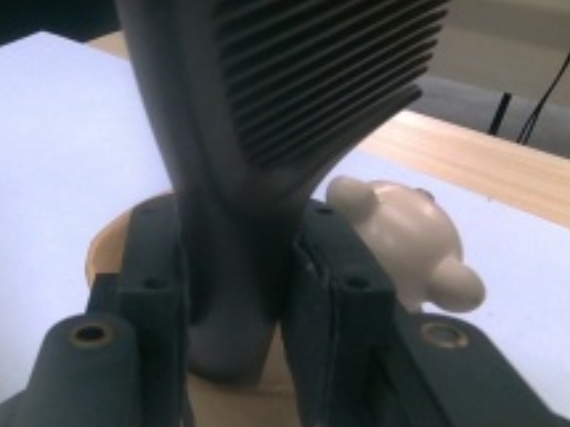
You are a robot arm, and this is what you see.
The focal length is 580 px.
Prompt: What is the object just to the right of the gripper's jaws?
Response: A shiny beige figure with rounded knobs

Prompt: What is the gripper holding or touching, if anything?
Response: It has a dark object with comb-like teeth between its jaws.

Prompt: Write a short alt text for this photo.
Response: A wrist-camera view of a robot gripper on a dark comb-like object above a table, with a pale rounded figure nearby.

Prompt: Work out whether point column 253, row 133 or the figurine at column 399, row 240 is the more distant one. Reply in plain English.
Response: Between point column 253, row 133 and the figurine at column 399, row 240, the greater distance from the camera belongs to the figurine at column 399, row 240.

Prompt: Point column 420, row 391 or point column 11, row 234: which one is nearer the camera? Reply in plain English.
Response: From the camera's viewpoint, the closer of point column 420, row 391 and point column 11, row 234 is point column 420, row 391.

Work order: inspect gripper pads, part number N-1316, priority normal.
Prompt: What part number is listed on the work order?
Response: N-1316

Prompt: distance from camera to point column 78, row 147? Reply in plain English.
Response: In this image, the depth of point column 78, row 147 is roughly 32.6 cm.

